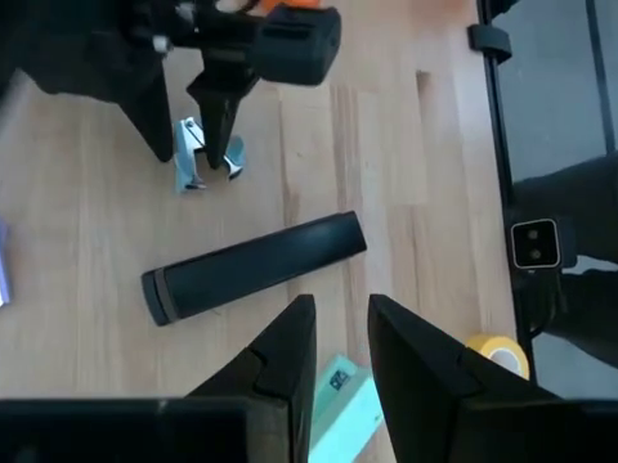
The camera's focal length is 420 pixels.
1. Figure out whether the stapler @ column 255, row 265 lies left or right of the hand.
Left
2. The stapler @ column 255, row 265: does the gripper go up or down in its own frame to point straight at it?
Down
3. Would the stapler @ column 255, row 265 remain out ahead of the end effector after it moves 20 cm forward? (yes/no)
No
